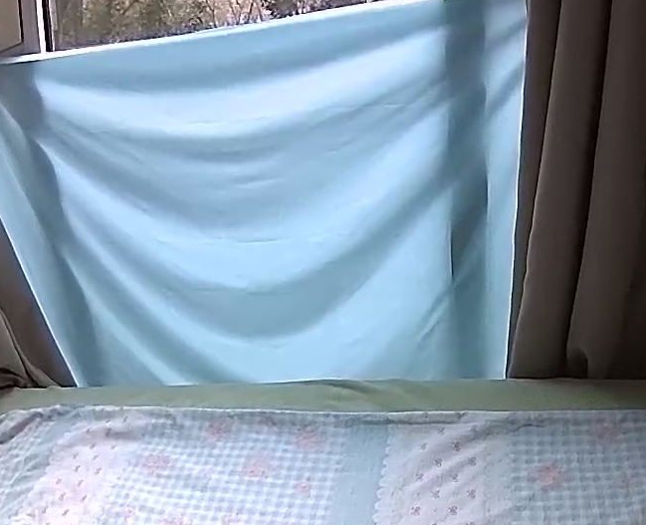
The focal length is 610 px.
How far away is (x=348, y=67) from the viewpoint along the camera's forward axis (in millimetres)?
1064

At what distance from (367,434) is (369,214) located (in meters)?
0.435

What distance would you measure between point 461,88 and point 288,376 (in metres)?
0.697

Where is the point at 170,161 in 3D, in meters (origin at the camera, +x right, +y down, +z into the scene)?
(-0.315, -0.208, 1.210)

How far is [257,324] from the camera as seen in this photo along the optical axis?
1.299 m

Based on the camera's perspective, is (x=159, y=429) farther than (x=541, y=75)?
Yes

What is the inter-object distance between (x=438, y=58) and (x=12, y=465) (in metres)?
1.039

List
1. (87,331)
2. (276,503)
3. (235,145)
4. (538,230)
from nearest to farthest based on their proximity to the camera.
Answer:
(276,503), (538,230), (235,145), (87,331)

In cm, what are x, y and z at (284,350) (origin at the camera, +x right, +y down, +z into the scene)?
(-8.5, 18.3, 130.6)

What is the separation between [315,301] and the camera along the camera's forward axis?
125.0cm

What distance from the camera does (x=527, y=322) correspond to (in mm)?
963

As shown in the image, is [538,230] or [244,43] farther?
[244,43]

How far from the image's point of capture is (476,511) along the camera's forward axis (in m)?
0.716

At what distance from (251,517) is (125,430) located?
34.0 centimetres

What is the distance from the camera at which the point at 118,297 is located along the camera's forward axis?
1.363 metres

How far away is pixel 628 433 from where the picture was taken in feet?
2.535

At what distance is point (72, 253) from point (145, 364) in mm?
316

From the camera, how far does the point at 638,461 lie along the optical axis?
722mm

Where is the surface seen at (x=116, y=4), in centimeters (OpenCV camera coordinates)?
(-45.8, -54.2, 115.5)

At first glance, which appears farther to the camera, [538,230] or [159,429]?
[159,429]

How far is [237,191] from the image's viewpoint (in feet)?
3.932

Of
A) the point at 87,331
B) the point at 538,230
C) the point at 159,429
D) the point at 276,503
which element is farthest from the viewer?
the point at 87,331

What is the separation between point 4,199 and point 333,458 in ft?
3.350
